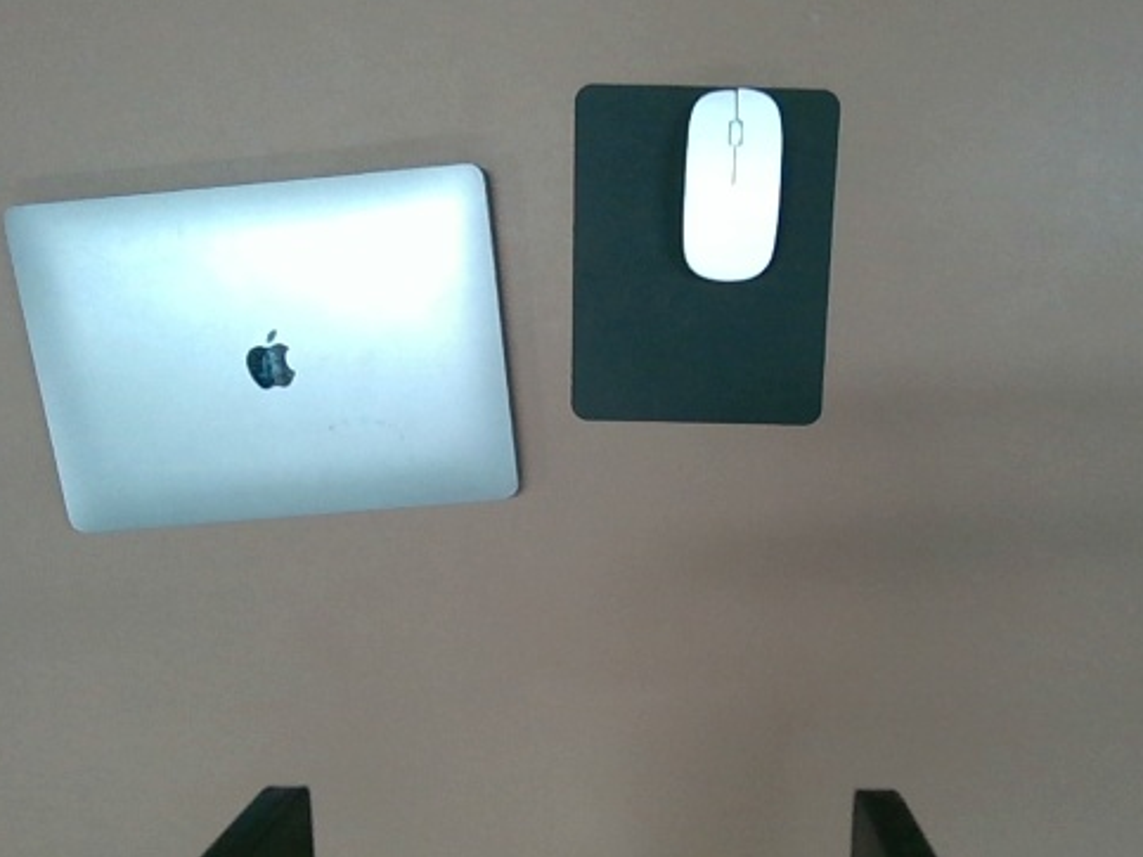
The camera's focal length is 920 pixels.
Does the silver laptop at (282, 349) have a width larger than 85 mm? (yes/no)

yes

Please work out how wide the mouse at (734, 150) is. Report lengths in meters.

around 0.058 m

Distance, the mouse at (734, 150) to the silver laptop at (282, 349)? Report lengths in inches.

around 12.3 in

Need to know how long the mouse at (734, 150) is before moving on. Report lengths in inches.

around 4.5 in

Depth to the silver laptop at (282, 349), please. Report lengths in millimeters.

around 590 mm

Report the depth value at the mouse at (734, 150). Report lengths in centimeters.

around 55.3 cm

